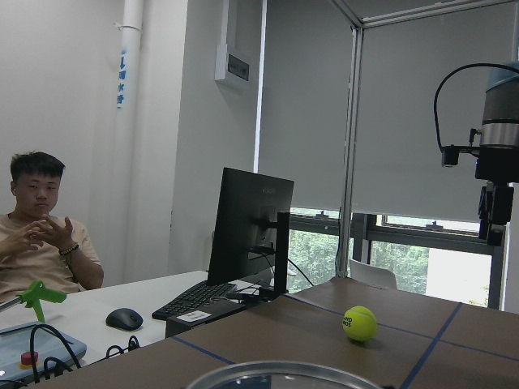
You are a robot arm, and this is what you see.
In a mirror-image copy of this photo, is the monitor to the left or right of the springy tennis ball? right
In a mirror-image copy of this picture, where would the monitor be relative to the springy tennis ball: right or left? right
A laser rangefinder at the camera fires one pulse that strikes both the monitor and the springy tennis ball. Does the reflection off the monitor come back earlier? no
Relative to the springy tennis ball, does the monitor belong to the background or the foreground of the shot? the background
